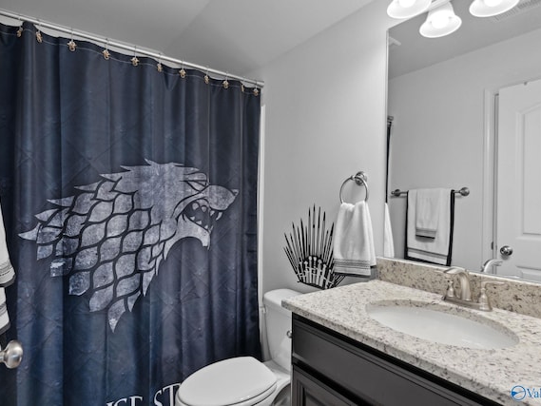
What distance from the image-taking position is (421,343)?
0.74 m

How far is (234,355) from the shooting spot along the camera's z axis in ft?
6.25

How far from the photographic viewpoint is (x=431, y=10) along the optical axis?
1.23m

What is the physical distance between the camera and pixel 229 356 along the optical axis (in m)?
1.89

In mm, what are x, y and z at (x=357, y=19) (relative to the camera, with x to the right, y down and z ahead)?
(409, -861, 1466)

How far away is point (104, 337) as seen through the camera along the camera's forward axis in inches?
58.6

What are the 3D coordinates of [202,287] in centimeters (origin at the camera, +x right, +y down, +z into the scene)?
(-40, 49, 178)

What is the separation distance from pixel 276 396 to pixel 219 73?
1760mm

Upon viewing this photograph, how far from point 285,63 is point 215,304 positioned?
1.50m

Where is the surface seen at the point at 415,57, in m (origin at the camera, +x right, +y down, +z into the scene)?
(0.59, -0.60, 1.28)

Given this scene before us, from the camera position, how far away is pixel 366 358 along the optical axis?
80 cm

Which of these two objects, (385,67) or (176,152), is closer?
(385,67)

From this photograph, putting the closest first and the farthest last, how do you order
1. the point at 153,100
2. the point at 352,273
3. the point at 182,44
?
the point at 352,273 → the point at 153,100 → the point at 182,44

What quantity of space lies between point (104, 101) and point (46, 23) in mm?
375

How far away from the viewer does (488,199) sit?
3.55ft

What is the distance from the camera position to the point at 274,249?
197cm

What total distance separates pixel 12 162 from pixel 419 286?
1.75 meters

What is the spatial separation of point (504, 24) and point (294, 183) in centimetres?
111

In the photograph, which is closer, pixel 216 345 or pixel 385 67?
pixel 385 67

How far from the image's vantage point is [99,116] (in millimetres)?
1484

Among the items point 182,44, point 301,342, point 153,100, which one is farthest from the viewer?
point 182,44

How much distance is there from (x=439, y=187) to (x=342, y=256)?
48 centimetres
